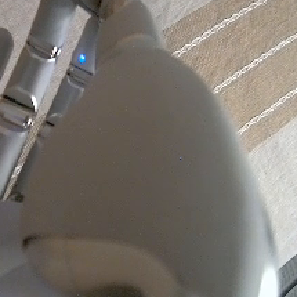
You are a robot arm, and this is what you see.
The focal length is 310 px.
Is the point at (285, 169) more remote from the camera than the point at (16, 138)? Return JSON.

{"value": true}

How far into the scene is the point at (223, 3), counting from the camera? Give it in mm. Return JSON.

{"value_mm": 720}

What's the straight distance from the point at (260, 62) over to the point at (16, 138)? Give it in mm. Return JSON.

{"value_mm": 758}

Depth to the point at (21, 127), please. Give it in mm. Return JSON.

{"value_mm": 108}

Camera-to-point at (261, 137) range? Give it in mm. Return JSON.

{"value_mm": 796}

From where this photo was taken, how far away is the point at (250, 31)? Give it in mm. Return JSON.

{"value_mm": 762}

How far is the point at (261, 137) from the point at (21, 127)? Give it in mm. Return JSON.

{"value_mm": 749}

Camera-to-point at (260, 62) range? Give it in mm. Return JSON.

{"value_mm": 781}

